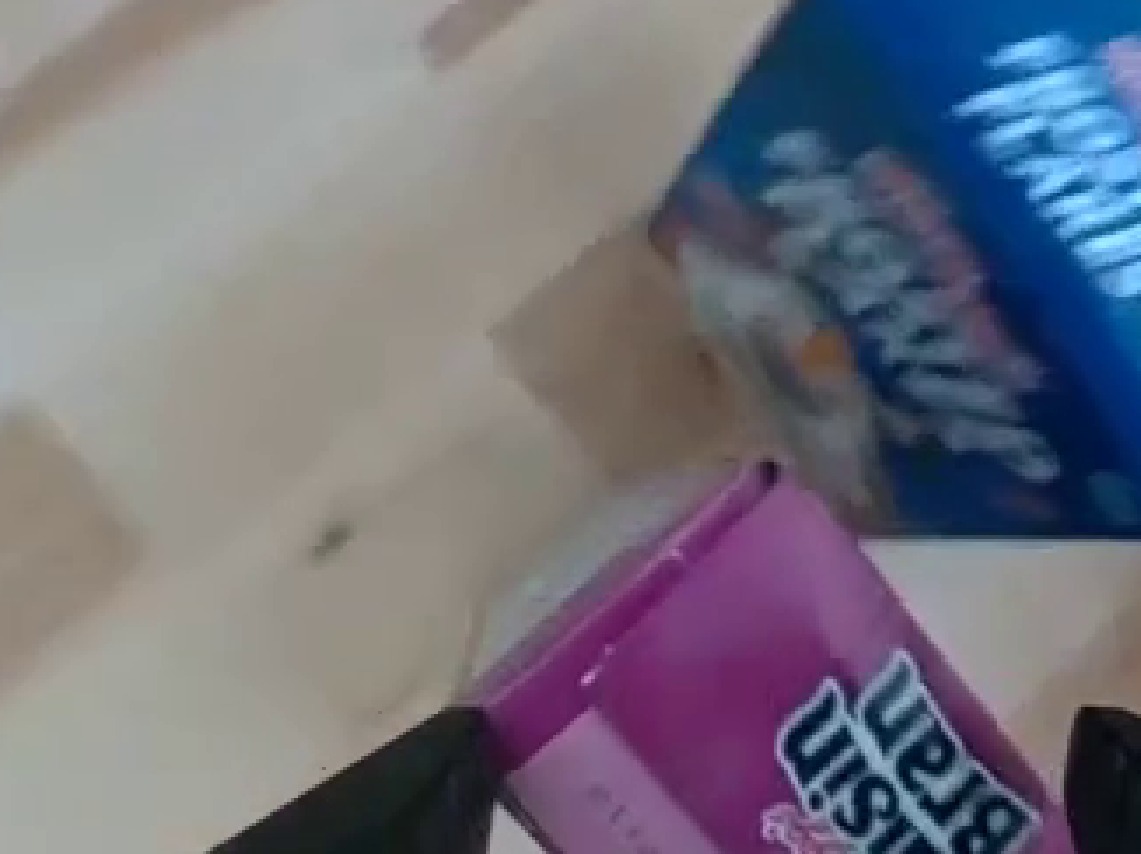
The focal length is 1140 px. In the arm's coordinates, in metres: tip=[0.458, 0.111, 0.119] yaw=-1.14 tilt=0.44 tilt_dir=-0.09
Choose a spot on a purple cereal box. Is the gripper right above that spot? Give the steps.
Purple cereal box: pixel (810, 817)
Where the gripper would land: (784, 756)
Offset right in the picture ≈ 0.002 m
Offset up in the picture ≈ -0.005 m
Picture right, in the arm's axes = (cos(yaw), sin(yaw)) = (cos(-1.14), sin(-1.14)) = (0.418, -0.909)
Picture up, in the arm's axes = (-sin(yaw), cos(yaw)) = (0.909, 0.418)
Move = offset right · picture right + offset up · picture up = 0.002 · (0.418, -0.909) + (-0.005) · (0.909, 0.418) = (-0.004, -0.004) m
Target = tip + move = (0.458, 0.111) + (-0.004, -0.004) = (0.454, 0.107) m
Distance to move = √((-0.004)² + (-0.004)²) = 0.006 m
Lined up (within 0.02 m)? 0.006 < 0.02, so yes
